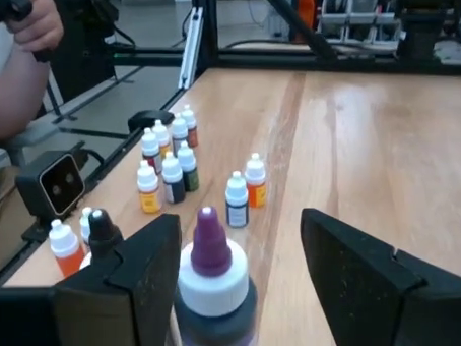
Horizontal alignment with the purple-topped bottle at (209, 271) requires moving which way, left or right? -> To reach the purple-topped bottle at (209, 271), the hand has to go left.
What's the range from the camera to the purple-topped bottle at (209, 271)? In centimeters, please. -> The distance from the camera to the purple-topped bottle at (209, 271) comes out to 12 cm.
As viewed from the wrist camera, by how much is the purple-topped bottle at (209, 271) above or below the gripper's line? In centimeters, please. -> In the eye-in-hand camera, the up/down gap between the gripper's aim and the purple-topped bottle at (209, 271) is 2 cm down.
